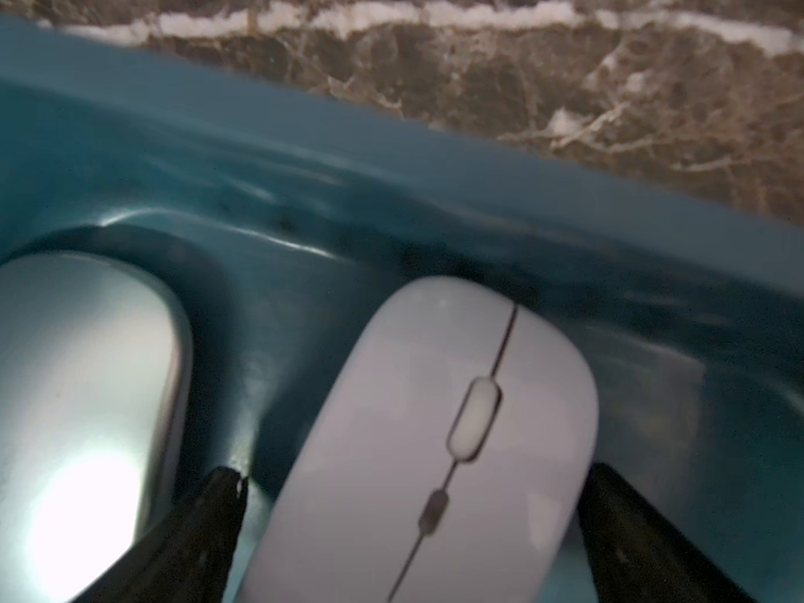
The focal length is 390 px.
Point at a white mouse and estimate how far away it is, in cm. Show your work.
Position in the image: (431, 448)
Opposite edges: (310, 429), (562, 539)
Apparent size = √((562 - 310)² + (539 - 429)²) = 275 px
Actual size ≈ 5.2 cm
Depth = focal length · actual size / apparent size = 390 · 5.2 / 275 = 7.4 cm
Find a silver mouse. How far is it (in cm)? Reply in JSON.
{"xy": [44, 431], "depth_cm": 8.5}
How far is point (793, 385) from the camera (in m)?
0.096
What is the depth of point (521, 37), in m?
0.098
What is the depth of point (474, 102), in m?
0.100
